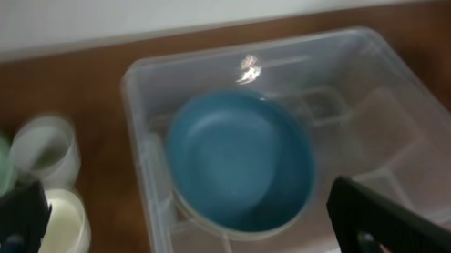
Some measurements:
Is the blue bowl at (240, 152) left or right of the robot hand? right
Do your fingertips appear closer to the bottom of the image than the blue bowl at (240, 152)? yes
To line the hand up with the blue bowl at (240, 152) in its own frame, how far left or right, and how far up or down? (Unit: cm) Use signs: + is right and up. [7.1, -20.1]
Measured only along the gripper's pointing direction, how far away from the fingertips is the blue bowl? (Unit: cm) 27.8
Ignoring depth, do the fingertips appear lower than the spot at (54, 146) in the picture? yes
